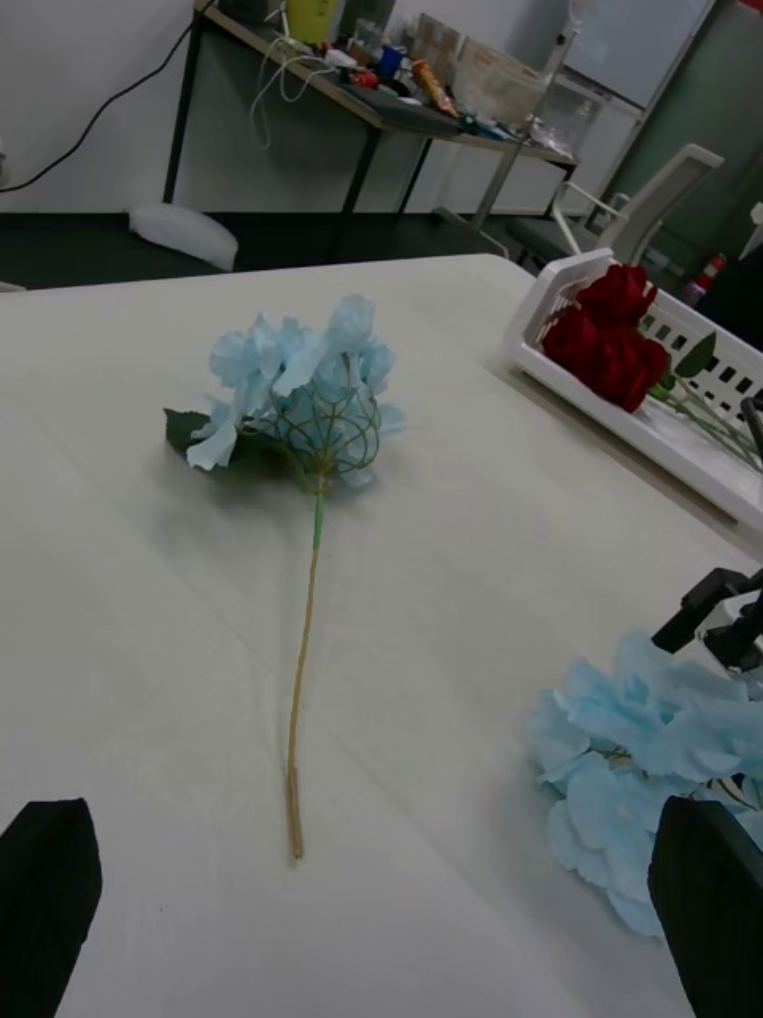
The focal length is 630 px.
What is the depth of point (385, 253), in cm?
306.0
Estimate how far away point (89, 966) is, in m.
0.21
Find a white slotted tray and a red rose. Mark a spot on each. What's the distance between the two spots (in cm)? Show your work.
White slotted tray: pixel (735, 369), depth ≈ 81.2 cm
Red rose: pixel (620, 295), depth ≈ 72.9 cm
Difference across the image ≈ 19.6 cm
Depth difference = 81.2 - 72.9 = 8.3 cm
Total distance = √(difference across the image² + depth difference²) = √(19.6² + 8.3²) = 21.3 cm
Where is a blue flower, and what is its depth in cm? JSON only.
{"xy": [325, 401], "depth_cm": 38.7}
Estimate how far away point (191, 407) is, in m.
0.45
